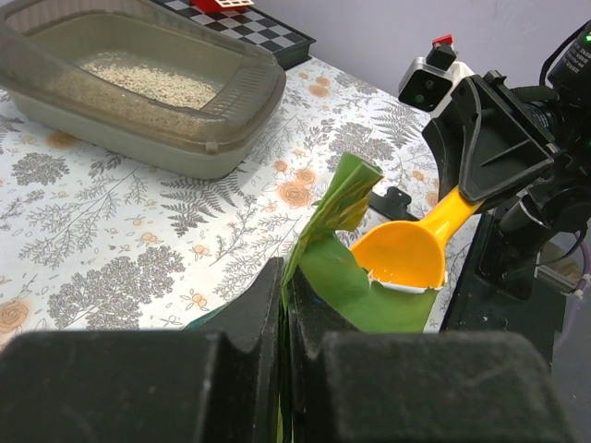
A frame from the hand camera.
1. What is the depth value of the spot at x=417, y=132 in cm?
I'd estimate 65.1 centimetres.
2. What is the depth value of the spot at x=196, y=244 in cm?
I'd estimate 41.1 centimetres.
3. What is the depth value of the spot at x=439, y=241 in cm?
I'd estimate 24.1 centimetres.
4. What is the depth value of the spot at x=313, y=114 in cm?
I'd estimate 62.2 centimetres.
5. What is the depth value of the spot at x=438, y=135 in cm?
I'd estimate 34.0 centimetres.
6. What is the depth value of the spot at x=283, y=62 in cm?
I'd estimate 68.7 centimetres.
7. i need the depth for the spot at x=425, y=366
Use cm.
Close to 3.2 centimetres.
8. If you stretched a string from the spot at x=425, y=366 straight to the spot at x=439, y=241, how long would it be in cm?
My estimate is 22.7 centimetres.
